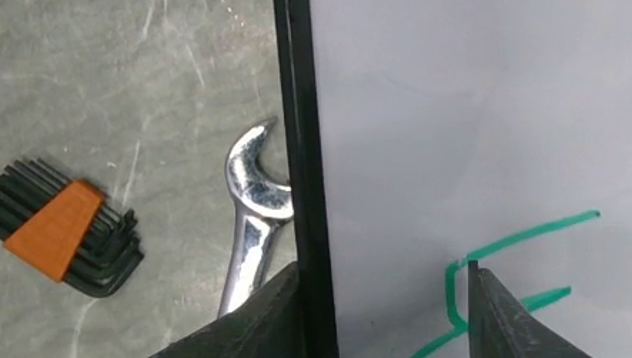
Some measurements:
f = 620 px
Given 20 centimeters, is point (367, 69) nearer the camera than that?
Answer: Yes
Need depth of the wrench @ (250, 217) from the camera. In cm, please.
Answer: 32.2 centimeters or so.
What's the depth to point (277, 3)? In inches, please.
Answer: Its depth is about 4.6 inches.
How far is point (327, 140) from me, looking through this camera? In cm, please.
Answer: Roughly 12.5 centimeters from the viewpoint.
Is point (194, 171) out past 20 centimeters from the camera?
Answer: Yes
